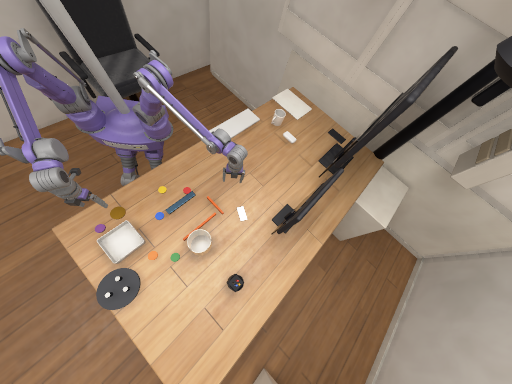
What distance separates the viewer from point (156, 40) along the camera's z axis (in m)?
2.010

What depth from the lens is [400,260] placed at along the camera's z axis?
6.707ft

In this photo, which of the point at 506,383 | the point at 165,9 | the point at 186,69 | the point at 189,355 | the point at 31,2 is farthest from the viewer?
the point at 186,69

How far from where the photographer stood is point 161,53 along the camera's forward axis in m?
2.141

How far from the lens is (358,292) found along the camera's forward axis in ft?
5.930

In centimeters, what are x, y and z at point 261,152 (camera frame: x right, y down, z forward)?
(3.9, -28.4, 133.1)

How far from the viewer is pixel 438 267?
183.2 centimetres

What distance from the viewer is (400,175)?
5.526ft

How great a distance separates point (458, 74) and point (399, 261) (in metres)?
1.774

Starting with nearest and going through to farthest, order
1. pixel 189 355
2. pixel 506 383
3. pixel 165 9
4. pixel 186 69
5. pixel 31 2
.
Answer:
pixel 189 355
pixel 506 383
pixel 31 2
pixel 165 9
pixel 186 69

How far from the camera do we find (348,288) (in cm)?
180.4

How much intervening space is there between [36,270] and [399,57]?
9.843 ft

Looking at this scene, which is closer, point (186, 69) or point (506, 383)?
point (506, 383)

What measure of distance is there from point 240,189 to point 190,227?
37.1 cm

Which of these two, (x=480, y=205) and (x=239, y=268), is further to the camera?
(x=480, y=205)

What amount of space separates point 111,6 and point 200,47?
1.196m

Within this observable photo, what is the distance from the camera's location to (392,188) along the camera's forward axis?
164.3 cm

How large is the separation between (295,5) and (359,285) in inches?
99.78

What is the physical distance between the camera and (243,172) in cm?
92.9

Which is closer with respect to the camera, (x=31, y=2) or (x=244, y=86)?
(x=31, y=2)

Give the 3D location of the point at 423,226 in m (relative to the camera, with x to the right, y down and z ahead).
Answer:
(1.650, 0.340, 1.826)

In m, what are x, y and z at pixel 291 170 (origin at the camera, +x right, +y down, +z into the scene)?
(0.253, -0.153, 1.320)

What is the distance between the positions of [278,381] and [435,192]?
1.977 meters
